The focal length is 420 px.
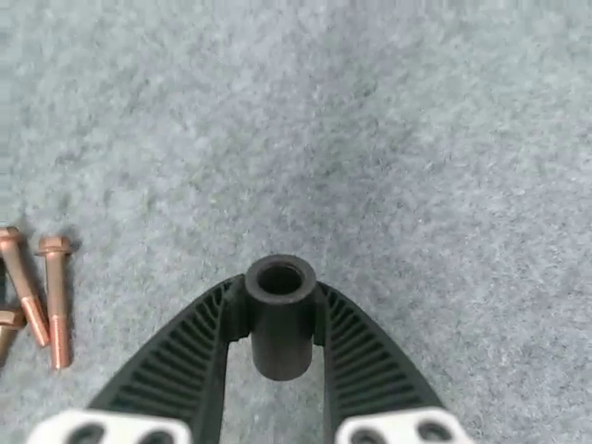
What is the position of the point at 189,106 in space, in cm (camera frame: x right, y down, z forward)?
(-7.5, -7.5, 27.0)

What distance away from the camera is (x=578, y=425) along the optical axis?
0.667ft

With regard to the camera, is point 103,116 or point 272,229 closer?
point 272,229

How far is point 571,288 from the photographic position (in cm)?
21.8

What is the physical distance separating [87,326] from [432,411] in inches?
8.90

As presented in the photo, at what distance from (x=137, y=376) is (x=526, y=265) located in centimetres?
20.5

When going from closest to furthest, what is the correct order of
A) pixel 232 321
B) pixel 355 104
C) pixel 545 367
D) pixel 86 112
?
pixel 232 321 < pixel 545 367 < pixel 355 104 < pixel 86 112

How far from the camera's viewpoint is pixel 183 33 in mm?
284

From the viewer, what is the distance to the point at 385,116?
0.253 metres

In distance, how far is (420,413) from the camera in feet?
0.250

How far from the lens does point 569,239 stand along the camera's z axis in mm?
224

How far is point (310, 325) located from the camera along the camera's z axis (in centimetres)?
12.5

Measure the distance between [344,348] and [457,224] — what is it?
15.6 centimetres

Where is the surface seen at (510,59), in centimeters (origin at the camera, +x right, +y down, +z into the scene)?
(12.4, -9.8, 25.3)

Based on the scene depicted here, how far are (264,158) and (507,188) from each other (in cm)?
14.1

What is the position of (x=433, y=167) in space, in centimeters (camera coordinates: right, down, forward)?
(7.4, -3.2, 24.2)

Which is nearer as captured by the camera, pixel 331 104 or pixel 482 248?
pixel 482 248

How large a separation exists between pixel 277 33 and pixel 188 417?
0.834 ft

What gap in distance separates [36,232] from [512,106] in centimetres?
29.9

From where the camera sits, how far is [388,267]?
23.2cm

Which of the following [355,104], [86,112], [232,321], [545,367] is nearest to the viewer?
[232,321]

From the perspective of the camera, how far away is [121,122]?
0.896 ft

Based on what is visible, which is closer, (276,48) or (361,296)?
(361,296)
